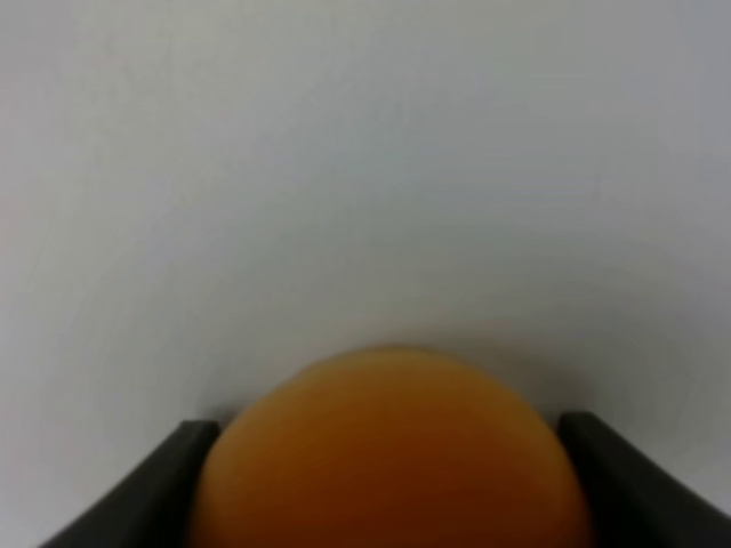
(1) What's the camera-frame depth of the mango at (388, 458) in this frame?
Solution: about 0.088 m
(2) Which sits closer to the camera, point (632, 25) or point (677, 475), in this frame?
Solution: point (632, 25)
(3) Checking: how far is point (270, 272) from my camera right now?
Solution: about 0.122 m
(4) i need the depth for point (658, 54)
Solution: about 0.111 m
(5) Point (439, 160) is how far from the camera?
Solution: about 0.116 m
